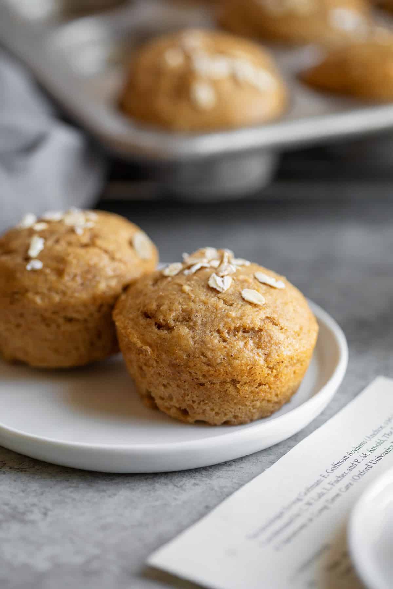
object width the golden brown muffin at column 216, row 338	6.6 centimetres
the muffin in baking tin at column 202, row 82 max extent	7.6 centimetres
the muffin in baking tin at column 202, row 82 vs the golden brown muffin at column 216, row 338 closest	the golden brown muffin
